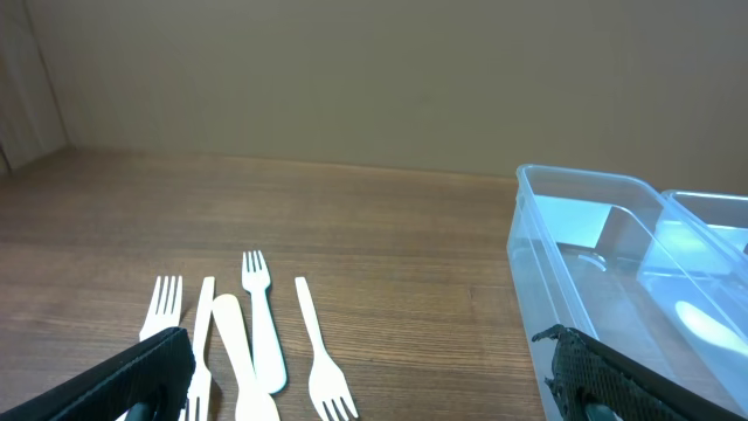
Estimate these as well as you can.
The container located at <622, 274> is fixed in place; which horizontal direction should the white handle located at <265, 346> be shifted to reach it? right
To bring the fork located at <329, 386> over to the container located at <622, 274>, does the robot need to move it down or up in the image? up
Which way do you shift the gripper sideways to narrow the gap between it and the fork located at <329, 386>? left
Tell me if the white handle located at <265, 346> is up or down from the container located at <622, 274> in this photo. down
Would a robot that picked up the container located at <622, 274> and carried it to the fork located at <329, 386> need to move it farther from the camera or closer to the camera? closer
